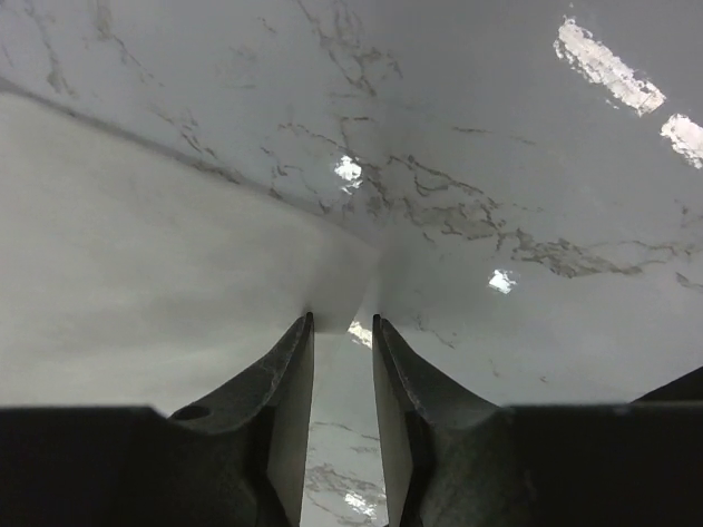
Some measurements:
distance camera the spot at (511, 16) Answer: About 9.8 centimetres
camera distance: the spot at (411, 489) less than the spot at (98, 97)? Answer: Yes
Give the depth of the spot at (49, 384) relative to the camera. Answer: About 23.3 centimetres
So how far away from us is the spot at (614, 260) in this picture? Answer: About 12.2 centimetres
Depth reading at the spot at (71, 16)? Answer: About 12.2 centimetres
does the camera sit more than 6 centimetres from the spot at (419, 249) Answer: Yes
